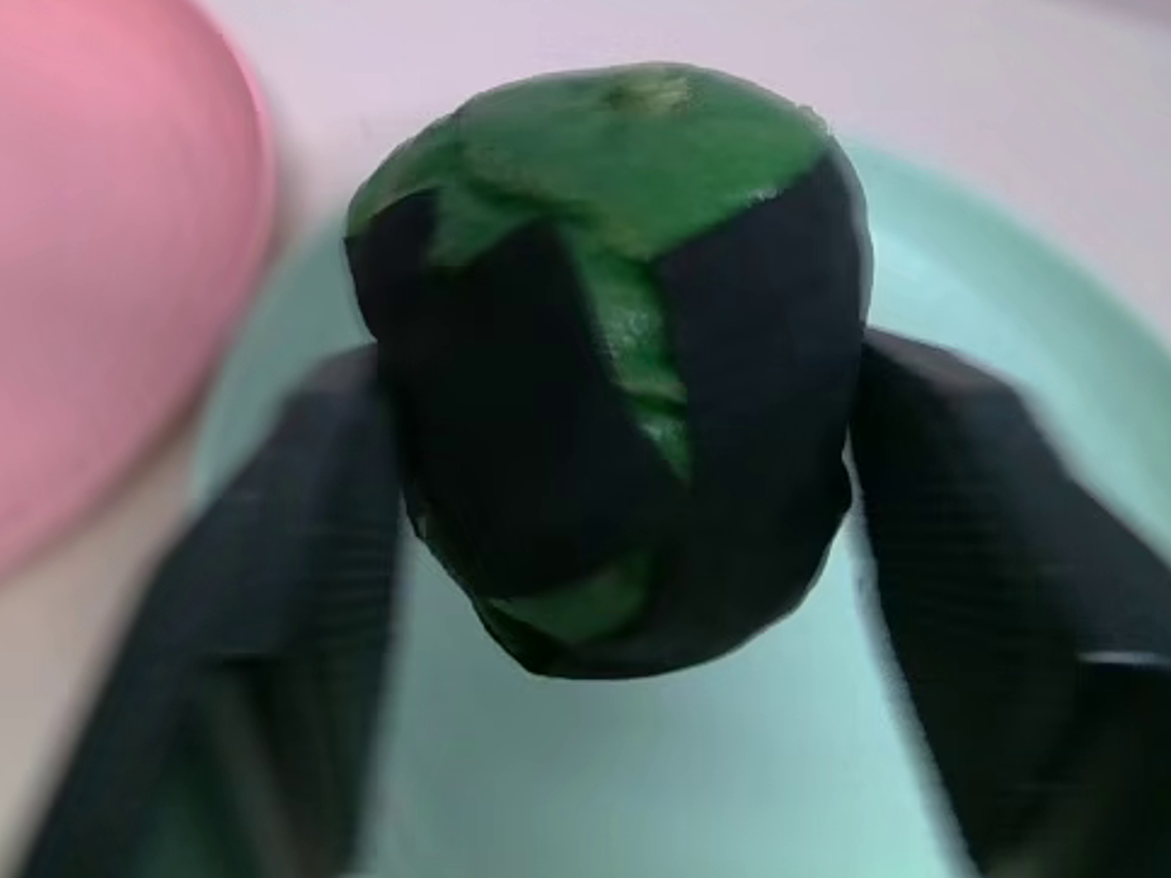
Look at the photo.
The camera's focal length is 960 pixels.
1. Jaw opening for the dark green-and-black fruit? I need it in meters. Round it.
0.04 m.
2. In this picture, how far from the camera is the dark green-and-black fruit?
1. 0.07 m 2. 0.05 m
1
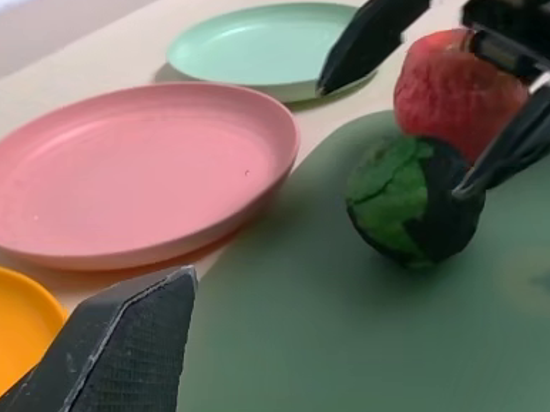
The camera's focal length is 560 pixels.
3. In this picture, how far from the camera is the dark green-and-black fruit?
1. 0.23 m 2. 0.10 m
1
